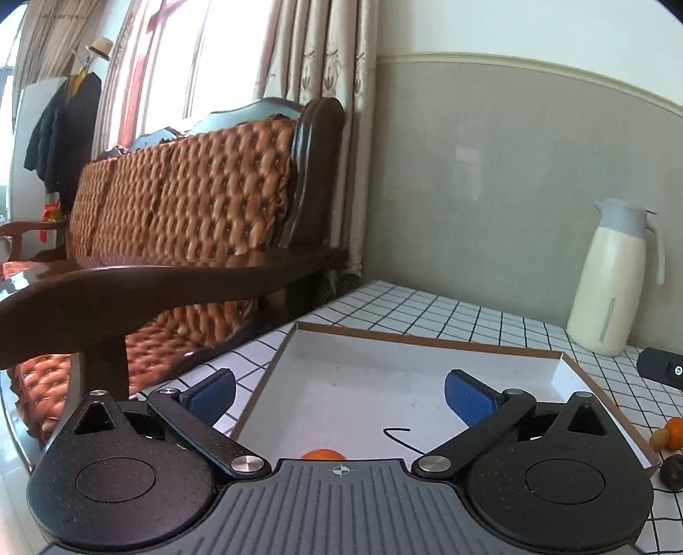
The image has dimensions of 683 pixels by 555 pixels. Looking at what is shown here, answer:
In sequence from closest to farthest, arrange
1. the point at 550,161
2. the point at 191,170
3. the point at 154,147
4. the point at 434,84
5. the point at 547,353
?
1. the point at 547,353
2. the point at 550,161
3. the point at 434,84
4. the point at 191,170
5. the point at 154,147

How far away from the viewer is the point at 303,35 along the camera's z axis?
0.617 m

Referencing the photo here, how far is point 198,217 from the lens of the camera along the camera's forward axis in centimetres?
69.5

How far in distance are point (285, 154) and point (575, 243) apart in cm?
62.5

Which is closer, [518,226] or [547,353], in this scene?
[547,353]

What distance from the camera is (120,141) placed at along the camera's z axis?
1291mm

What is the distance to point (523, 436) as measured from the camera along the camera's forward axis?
8.1cm

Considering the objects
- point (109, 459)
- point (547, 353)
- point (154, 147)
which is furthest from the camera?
point (154, 147)

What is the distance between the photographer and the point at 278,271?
49.9 cm

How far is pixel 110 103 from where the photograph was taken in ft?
3.838

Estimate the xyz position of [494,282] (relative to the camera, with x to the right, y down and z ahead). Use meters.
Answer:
(0.324, -0.027, 0.627)

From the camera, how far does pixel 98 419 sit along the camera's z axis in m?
0.070

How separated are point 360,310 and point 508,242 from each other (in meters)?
0.350

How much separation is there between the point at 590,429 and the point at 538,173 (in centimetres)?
63.8

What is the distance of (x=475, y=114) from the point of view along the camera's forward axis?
566 millimetres

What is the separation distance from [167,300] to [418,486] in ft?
1.126

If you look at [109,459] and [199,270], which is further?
[199,270]

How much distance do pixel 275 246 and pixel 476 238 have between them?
0.414m

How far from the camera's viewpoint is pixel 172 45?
1152mm

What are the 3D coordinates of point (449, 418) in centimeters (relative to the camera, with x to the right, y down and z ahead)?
(10.2, 11.7, 27.5)

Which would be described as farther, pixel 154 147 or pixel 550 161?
pixel 154 147

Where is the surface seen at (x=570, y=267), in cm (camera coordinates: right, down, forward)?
(47.1, -5.8, 53.6)

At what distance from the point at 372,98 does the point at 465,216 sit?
344 mm
